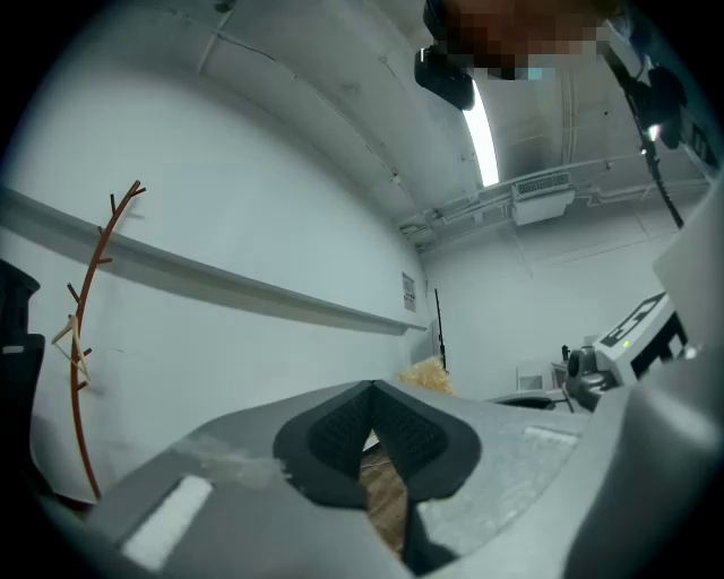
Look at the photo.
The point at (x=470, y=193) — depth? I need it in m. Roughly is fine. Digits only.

1.96

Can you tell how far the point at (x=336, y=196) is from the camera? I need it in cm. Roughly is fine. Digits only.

154

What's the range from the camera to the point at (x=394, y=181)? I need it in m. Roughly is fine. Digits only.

1.74

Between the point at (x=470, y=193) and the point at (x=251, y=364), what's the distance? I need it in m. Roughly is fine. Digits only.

2.99

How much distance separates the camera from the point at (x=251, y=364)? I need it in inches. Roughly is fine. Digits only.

33

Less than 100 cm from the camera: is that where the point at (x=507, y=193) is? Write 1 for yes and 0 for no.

0

